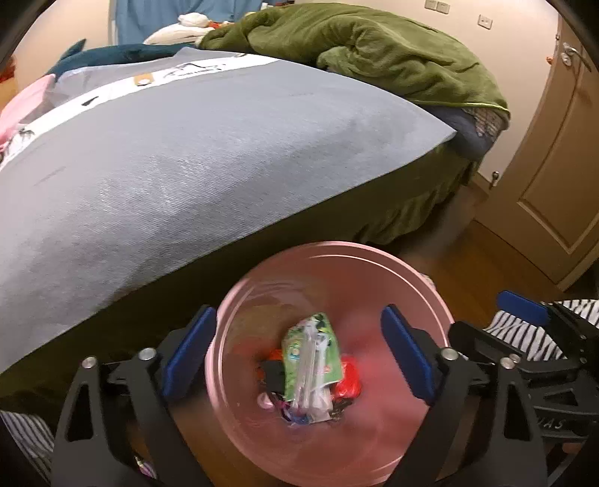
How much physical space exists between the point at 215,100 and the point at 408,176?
0.29 m

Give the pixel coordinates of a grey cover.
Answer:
[187, 150]

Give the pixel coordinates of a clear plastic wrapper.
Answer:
(316,390)

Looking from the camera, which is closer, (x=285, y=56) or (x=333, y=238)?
(x=333, y=238)

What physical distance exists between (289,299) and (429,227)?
66.0 centimetres

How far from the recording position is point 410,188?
37.4cm

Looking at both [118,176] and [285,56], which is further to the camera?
[285,56]

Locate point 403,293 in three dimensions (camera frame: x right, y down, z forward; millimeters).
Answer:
(125, 59, 254)

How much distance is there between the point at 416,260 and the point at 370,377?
40.3 cm

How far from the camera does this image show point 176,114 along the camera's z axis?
0.21 m

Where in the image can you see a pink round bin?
[337, 262]

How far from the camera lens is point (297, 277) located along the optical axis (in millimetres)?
253

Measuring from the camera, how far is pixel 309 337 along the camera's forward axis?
330mm

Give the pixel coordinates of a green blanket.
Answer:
(374, 49)

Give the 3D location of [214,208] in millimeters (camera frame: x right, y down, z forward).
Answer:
(-61, -25, 156)

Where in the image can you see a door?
[562,169]

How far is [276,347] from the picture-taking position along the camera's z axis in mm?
354

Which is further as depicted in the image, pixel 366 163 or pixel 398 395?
pixel 398 395

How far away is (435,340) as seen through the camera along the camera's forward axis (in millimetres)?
217

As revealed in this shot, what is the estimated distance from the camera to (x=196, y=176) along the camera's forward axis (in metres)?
0.15

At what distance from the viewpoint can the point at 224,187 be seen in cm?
15.9

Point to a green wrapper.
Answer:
(311, 345)

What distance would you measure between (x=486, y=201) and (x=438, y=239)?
404 mm
